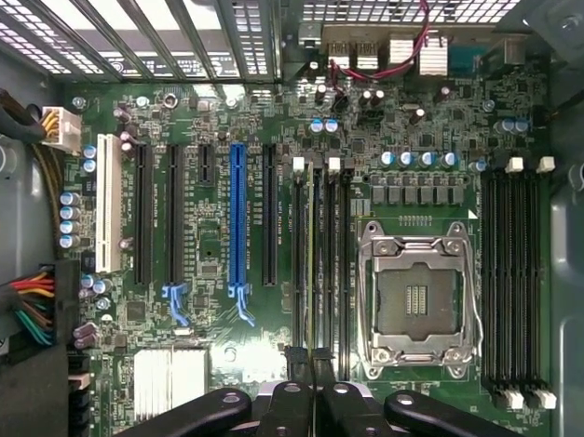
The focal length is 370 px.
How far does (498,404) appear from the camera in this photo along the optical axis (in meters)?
0.225

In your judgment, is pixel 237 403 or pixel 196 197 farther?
pixel 196 197

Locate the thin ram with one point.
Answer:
[312,353]

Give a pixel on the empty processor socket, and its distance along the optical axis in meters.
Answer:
(415,297), 0.236 meters

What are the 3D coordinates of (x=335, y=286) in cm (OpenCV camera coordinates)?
(2.8, 4.4, 23.6)

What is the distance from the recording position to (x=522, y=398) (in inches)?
8.71

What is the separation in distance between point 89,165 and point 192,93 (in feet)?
0.262

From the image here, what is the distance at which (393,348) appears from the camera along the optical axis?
23.3 centimetres

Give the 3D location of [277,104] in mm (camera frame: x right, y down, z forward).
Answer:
(-10, -75, 241)

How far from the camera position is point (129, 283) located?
23.7cm

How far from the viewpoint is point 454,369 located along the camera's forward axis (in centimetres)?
23.7

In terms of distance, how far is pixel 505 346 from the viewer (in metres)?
0.235

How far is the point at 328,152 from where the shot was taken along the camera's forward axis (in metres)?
0.236

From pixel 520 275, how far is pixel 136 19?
0.264 metres

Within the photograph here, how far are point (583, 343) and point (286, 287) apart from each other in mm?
182

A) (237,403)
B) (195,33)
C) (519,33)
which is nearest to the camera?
(237,403)

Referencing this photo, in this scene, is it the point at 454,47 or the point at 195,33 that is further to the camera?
the point at 454,47

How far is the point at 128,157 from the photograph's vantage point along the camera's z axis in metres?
0.236

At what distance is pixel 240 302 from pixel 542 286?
0.648 ft
